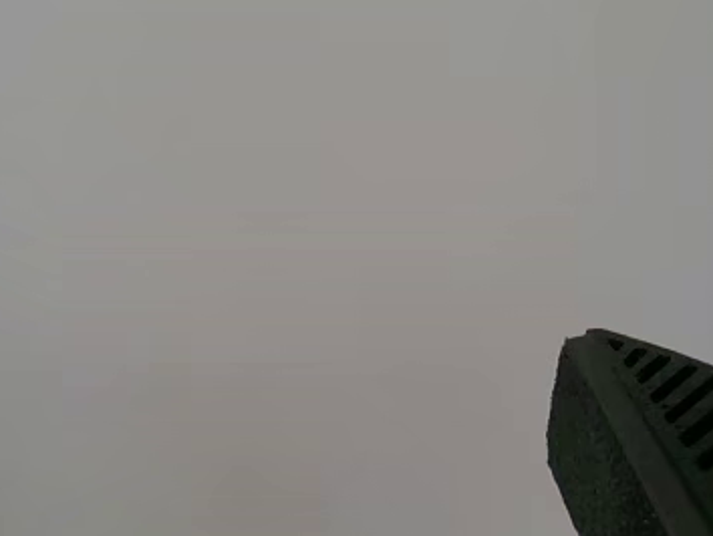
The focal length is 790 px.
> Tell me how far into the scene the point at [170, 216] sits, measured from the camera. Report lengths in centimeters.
26.5cm.
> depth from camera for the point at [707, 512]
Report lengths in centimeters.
8.0cm.
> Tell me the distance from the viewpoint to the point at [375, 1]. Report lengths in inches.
10.3in.
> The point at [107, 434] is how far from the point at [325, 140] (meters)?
0.130m.
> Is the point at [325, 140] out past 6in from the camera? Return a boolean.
True
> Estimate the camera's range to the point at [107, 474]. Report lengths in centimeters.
28.0cm.
